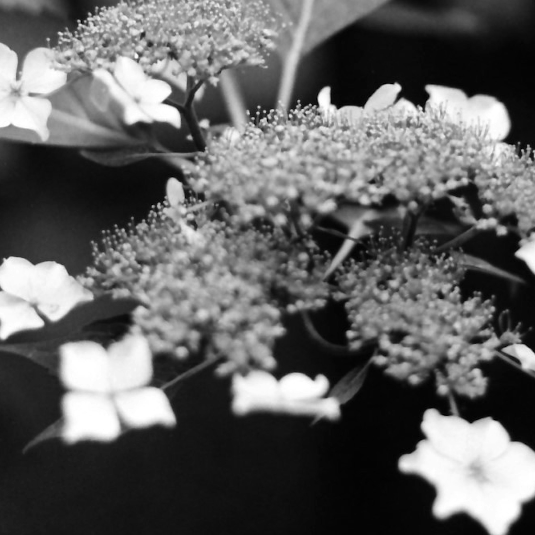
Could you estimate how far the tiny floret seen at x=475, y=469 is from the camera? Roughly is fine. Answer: About 325 mm.
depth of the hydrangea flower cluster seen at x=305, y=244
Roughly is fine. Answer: About 354 mm.
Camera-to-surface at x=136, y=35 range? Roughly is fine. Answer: About 371 mm.
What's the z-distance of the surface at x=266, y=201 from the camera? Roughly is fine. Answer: About 343 mm.
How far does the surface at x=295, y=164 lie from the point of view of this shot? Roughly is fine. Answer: About 343 mm.
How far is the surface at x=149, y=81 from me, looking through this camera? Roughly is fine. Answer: About 364 mm.
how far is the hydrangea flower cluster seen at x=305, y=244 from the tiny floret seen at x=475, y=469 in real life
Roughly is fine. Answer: About 58 mm.
